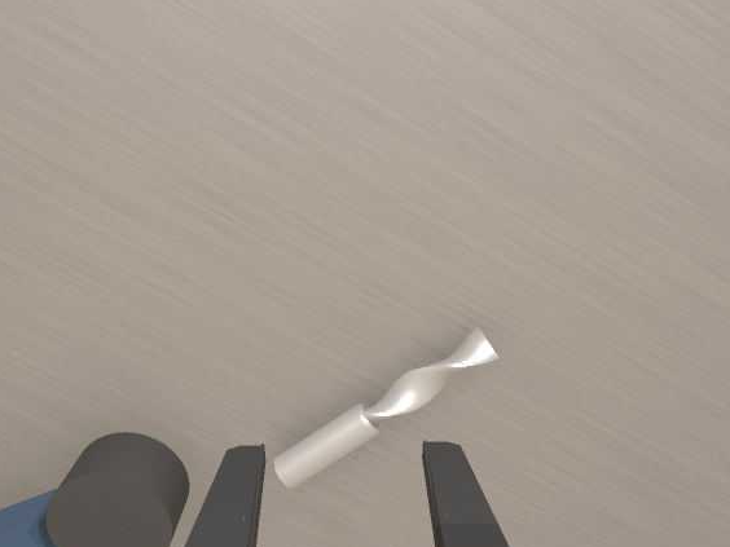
Q: depth of the cap at (119, 504)
(in cm)
A: 22.7 cm
Q: how far point (304, 461) from the cap at (119, 504)
(in cm)
A: 6.2 cm
Q: Report the depth value at point (307, 142). (in cm)
A: 21.2 cm
Q: am i right that point (102, 44) is further from camera than point (304, 461)
(Y/N)
A: N
